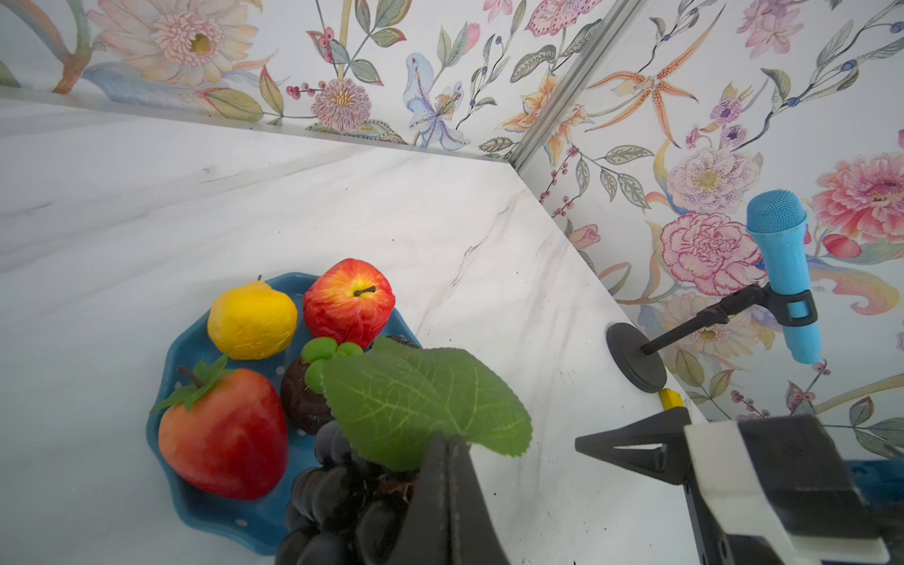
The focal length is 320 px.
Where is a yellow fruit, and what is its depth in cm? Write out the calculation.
Location: (252, 320)
Edges: (239, 287), (266, 357)
Size in pixels = √((266 − 239)² + (357 − 287)²) = 75 px
Actual size ≈ 5.0 cm
Depth = focal length × actual size ÷ size in pixels = 320 × 5.0 ÷ 75 = 21.3 cm
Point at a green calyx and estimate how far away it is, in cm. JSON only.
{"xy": [205, 375], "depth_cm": 19.4}
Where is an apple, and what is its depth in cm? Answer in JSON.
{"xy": [350, 301], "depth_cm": 24.3}
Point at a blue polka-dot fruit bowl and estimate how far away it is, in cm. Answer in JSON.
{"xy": [249, 522], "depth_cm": 19.0}
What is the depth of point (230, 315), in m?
0.210
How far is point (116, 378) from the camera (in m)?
0.211
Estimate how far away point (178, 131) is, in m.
0.350
